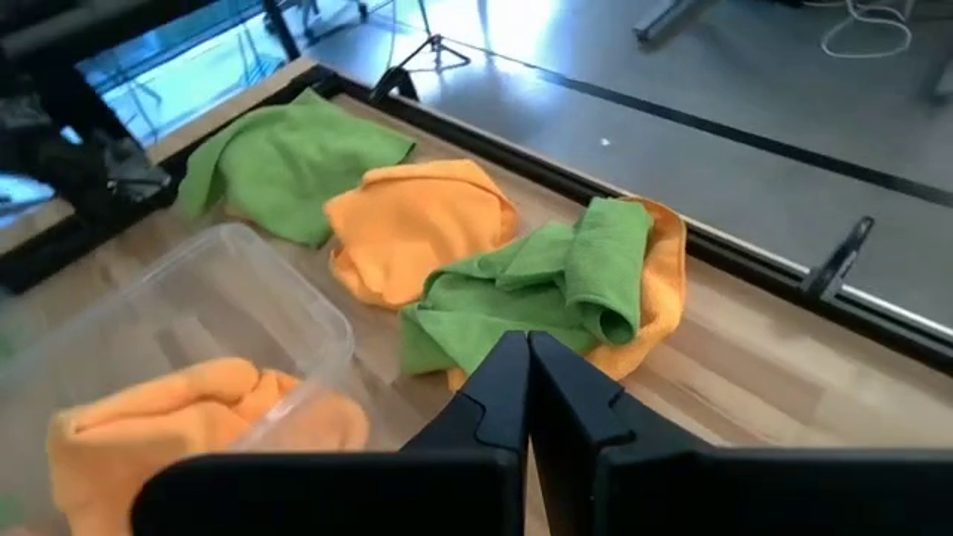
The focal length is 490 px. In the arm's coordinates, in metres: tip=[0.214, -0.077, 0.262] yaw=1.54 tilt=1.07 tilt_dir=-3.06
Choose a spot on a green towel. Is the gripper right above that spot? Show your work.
Green towel: at (495, 291)
Spot straight below the gripper: below the picture
Gap right in the picture ≈ -0.049 m
Gap up in the picture ≈ 0.199 m
Picture right, in the arm's axes = (cos(yaw), sin(yaw)) = (cos(1.54), sin(1.54)) = (0.031, 1.000)
Picture up, in the arm's axes = (-sin(yaw), cos(yaw)) = (-1.000, 0.031)
Move = gap right · picture right + gap up · picture up = -0.049 · (0.031, 1.000) + 0.199 · (-1.000, 0.031) = (-0.201, -0.043) m
Target = tip + move = (0.214, -0.077) + (-0.201, -0.043) = (0.013, -0.120) m
Length of the move = √((-0.201)² + (-0.043)²) = 0.206 m
Lined up (within 0.02 m)? 0.206 ≥ 0.02, so no
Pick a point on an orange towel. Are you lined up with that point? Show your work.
Orange towel: at (180, 416)
Spot straight below the gripper: below the picture
Gap right in the picture ≈ -0.263 m
Gap up in the picture ≈ 0.079 m
Picture right, in the arm's axes = (cos(yaw), sin(yaw)) = (cos(1.54), sin(1.54)) = (0.031, 1.000)
Picture up, in the arm's axes = (-sin(yaw), cos(yaw)) = (-1.000, 0.031)
Move = gap right · picture right + gap up · picture up = -0.263 · (0.031, 1.000) + 0.079 · (-1.000, 0.031) = (-0.087, -0.261) m
Target = tip + move = (0.214, -0.077) + (-0.087, -0.261) = (0.127, -0.338) m
Length of the move = √((-0.087)² + (-0.261)²) = 0.275 m
Lined up (within 0.02 m)? 0.275 ≥ 0.02, so no
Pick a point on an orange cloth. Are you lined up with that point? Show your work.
Orange cloth: at (428, 215)
Spot straight below the gripper: below the picture
Gap right in the picture ≈ -0.117 m
Gap up in the picture ≈ 0.305 m
Picture right, in the arm's axes = (cos(yaw), sin(yaw)) = (cos(1.54), sin(1.54)) = (0.031, 1.000)
Picture up, in the arm's axes = (-sin(yaw), cos(yaw)) = (-1.000, 0.031)
Move = gap right · picture right + gap up · picture up = -0.117 · (0.031, 1.000) + 0.305 · (-1.000, 0.031) = (-0.309, -0.108) m
Target = tip + move = (0.214, -0.077) + (-0.309, -0.108) = (-0.095, -0.185) m
Length of the move = √((-0.309)² + (-0.108)²) = 0.327 m
Lined up (within 0.02 m)? 0.327 ≥ 0.02, so no
